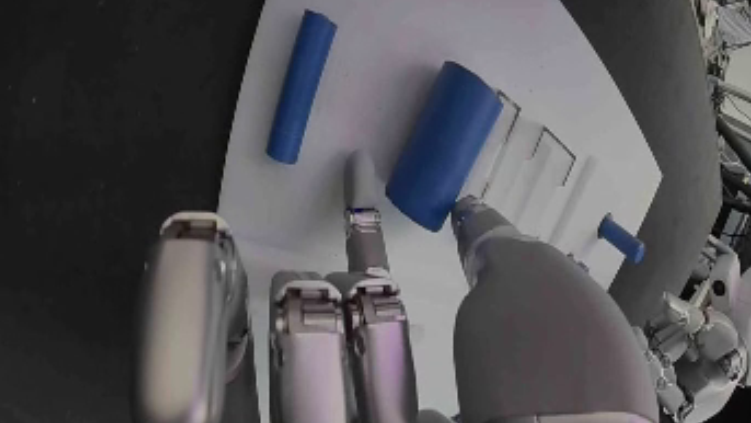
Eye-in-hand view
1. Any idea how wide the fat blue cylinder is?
My estimate is 3.1 cm.
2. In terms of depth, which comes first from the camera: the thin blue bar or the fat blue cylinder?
That's the thin blue bar.
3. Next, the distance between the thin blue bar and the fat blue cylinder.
It's about 6.2 cm.
